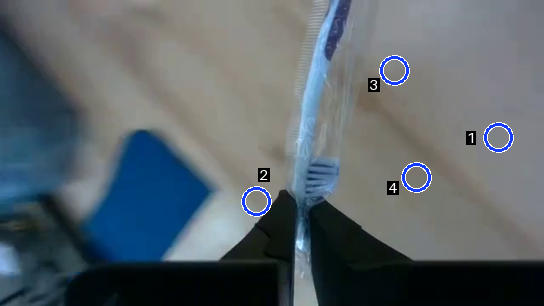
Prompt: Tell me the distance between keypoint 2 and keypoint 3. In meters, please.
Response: 0.128

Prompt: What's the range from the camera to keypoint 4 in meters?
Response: 0.155

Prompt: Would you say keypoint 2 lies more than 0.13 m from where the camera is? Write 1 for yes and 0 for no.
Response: 1

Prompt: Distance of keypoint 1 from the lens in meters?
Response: 0.134

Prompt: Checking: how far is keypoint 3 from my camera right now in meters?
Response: 0.146

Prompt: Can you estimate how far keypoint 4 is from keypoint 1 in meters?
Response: 0.043

